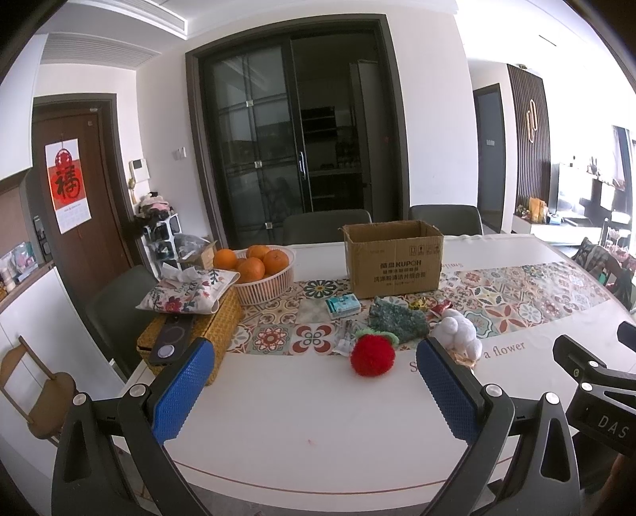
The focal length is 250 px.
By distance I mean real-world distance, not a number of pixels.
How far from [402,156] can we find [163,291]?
5.320 ft

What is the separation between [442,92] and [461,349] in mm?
1753

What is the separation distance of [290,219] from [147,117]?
70.46 inches

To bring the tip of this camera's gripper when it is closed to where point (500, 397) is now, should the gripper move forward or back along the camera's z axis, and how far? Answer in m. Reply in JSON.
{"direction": "back", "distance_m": 0.073}

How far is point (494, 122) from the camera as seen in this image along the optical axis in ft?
7.729

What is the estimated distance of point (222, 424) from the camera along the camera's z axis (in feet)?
1.066

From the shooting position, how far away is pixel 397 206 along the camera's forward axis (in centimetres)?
182.6

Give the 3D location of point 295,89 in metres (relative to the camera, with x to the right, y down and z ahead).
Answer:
(-0.138, -1.304, 1.405)

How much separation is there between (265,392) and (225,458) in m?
0.142

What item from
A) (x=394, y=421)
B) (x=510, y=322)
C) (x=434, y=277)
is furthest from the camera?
(x=434, y=277)

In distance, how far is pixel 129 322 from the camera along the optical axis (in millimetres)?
650

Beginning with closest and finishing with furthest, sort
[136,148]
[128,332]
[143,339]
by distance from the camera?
[143,339], [128,332], [136,148]

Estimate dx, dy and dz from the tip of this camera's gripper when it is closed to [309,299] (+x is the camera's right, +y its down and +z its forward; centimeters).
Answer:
(-1.4, 4.3, 50.1)

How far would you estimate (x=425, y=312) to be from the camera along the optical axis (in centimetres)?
51.9

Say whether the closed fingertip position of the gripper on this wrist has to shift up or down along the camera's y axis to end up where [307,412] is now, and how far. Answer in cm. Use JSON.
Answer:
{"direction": "down", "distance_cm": 19.3}

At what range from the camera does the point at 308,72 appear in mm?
1459

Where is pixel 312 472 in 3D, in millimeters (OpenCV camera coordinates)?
(-4, 276, 247)

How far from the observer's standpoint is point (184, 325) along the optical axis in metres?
0.416

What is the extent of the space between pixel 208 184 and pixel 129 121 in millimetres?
1021

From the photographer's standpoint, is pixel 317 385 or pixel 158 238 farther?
pixel 158 238

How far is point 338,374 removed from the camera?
0.405 meters

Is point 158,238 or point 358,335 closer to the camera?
point 358,335

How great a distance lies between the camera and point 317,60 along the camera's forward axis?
4.607 feet

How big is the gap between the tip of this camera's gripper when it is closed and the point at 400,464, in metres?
0.278

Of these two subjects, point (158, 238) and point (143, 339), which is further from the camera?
point (158, 238)

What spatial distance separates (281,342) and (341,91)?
187.9cm

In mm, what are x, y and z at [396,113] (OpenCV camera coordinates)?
(559, -1078, 1362)
